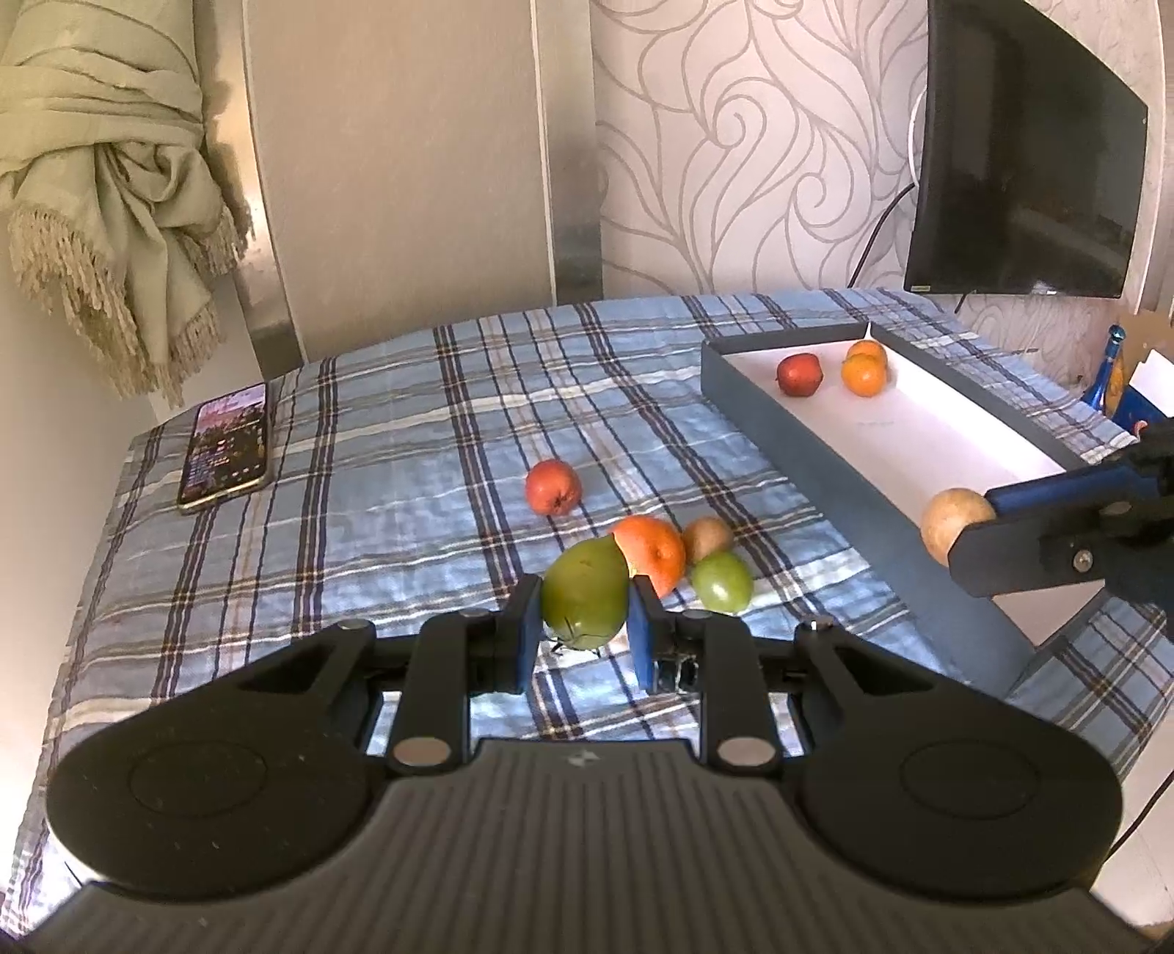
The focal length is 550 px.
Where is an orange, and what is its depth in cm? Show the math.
Location: (654, 548)
Edges: (638, 515), (670, 591)
Size in the image = √((670 - 638)² + (591 - 515)²) = 82 px
Actual size ≈ 3.7 cm
Distance = focal length × actual size / size in the image = 550 × 3.7 / 82 = 24.8 cm
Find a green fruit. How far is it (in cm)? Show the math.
Location: (585, 584)
Edges: (584, 541), (584, 649)
Size in the image = 649 - 541 = 108 px
Actual size ≈ 3.1 cm
Distance = focal length × actual size / size in the image = 550 × 3.1 / 108 = 15.8 cm
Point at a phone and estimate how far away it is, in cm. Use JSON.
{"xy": [226, 461], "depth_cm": 34.6}
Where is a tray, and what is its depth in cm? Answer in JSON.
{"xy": [886, 435], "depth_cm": 34.5}
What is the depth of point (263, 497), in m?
0.322
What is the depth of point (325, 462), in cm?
35.1
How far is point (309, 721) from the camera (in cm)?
6.1
